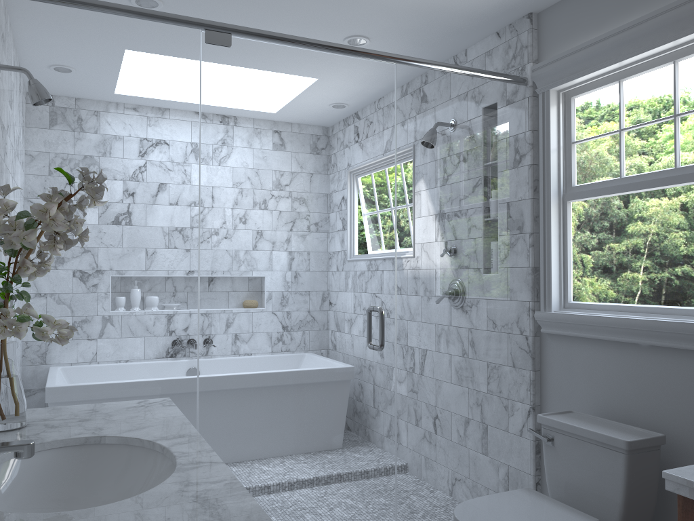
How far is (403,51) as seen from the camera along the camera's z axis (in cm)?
335

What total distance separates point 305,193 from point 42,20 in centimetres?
321

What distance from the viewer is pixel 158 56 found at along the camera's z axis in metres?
7.09

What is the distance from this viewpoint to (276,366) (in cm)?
608

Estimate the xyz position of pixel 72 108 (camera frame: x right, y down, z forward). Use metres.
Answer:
(-3.09, -1.70, 6.76)

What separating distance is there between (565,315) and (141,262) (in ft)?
15.5

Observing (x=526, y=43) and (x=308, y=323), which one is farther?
(x=308, y=323)

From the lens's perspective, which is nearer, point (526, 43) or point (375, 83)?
point (526, 43)

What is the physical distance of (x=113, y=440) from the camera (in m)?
1.55

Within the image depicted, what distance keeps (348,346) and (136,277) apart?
2.30 metres

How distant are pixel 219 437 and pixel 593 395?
337 cm

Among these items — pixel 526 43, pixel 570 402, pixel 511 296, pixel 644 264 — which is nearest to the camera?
pixel 570 402

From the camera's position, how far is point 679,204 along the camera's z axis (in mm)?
13185

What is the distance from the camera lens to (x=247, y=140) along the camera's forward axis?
716 cm

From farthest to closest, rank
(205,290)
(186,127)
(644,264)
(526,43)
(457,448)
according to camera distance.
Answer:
(644,264), (186,127), (205,290), (457,448), (526,43)

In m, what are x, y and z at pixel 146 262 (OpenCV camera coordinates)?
(-2.06, 0.02, 6.20)

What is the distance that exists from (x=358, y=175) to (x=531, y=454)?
4739 millimetres

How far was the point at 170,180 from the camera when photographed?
666 centimetres

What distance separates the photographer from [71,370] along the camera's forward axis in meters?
5.64

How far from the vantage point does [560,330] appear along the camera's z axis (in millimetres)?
2678

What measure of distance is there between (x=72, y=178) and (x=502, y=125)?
18.5 feet

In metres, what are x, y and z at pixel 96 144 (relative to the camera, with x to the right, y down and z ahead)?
(-2.77, -1.28, 6.65)
